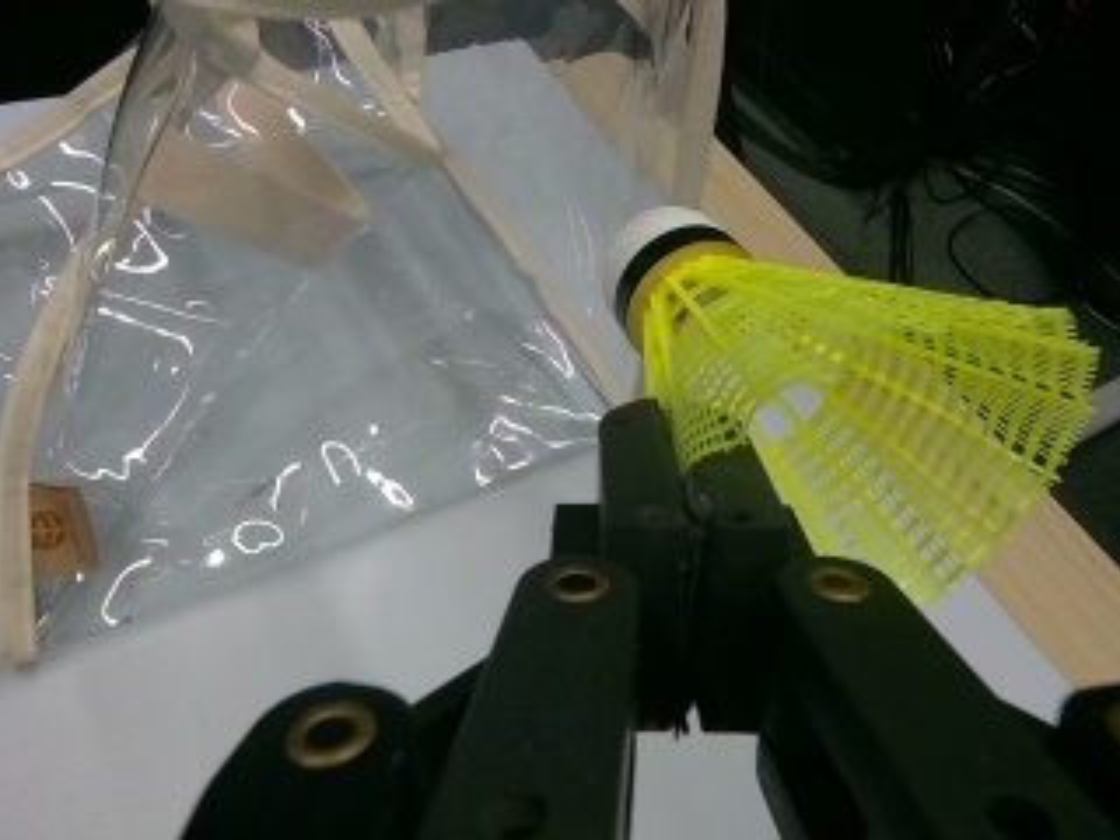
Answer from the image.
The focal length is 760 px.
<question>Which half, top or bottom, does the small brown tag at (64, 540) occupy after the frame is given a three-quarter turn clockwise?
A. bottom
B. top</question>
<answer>A</answer>
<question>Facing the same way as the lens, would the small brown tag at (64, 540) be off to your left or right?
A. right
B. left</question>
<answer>B</answer>
